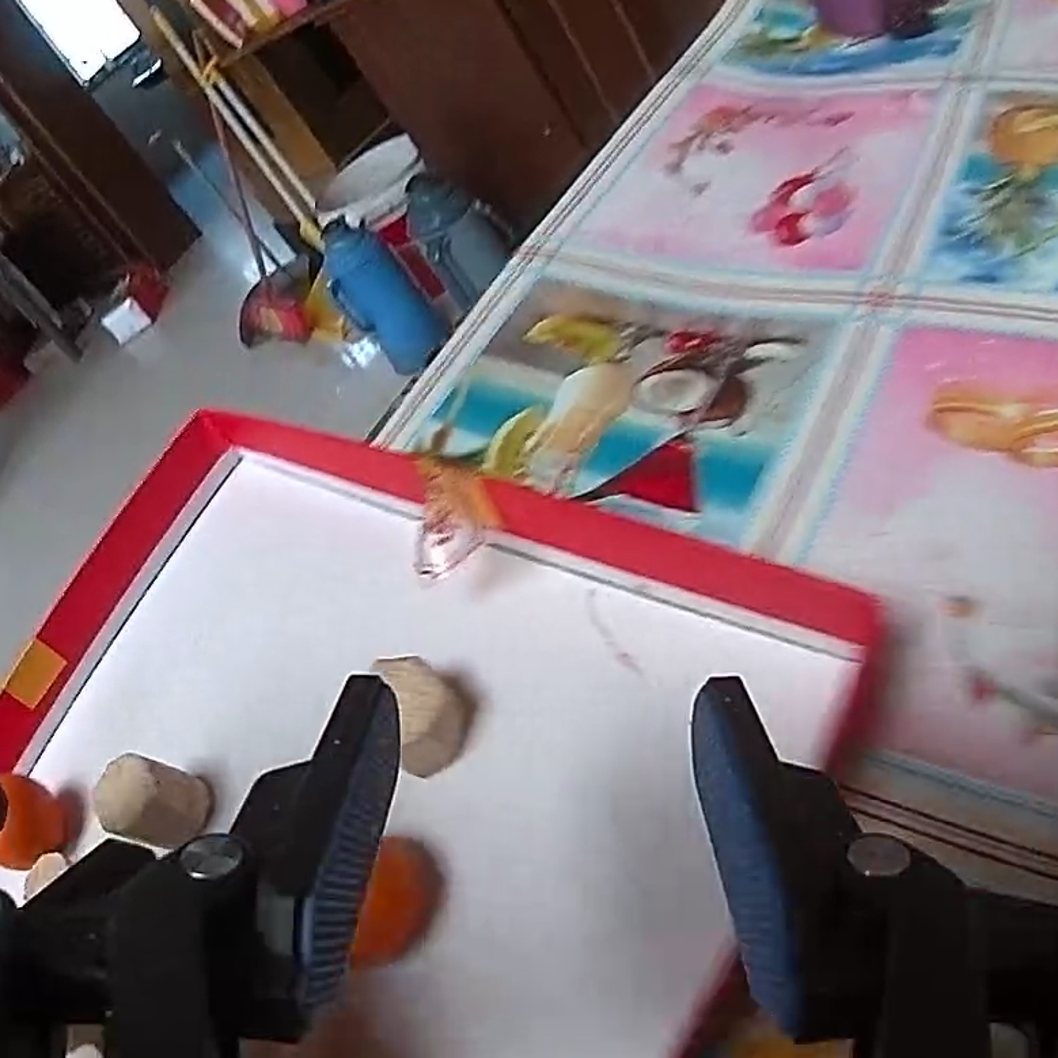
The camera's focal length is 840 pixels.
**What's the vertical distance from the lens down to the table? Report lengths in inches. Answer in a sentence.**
The camera is at 6.9 inches.

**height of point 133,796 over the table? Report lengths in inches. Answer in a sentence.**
It's 1.5 inches up.

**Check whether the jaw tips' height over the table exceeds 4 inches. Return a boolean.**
false

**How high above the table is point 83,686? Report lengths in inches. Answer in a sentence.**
It's 0.6 inches up.

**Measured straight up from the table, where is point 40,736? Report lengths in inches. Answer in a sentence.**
Its height is 0.8 inches.

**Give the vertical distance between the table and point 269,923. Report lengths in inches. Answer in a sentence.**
Its height is 4.4 inches.

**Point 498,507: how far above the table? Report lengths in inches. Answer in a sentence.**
Its height is 1.1 inches.

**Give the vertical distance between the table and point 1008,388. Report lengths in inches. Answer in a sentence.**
Its height is 0.0 inches.

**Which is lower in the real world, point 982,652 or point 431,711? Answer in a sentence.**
It's point 982,652.

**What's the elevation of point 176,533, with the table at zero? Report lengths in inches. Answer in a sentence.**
Its height is 0.8 inches.

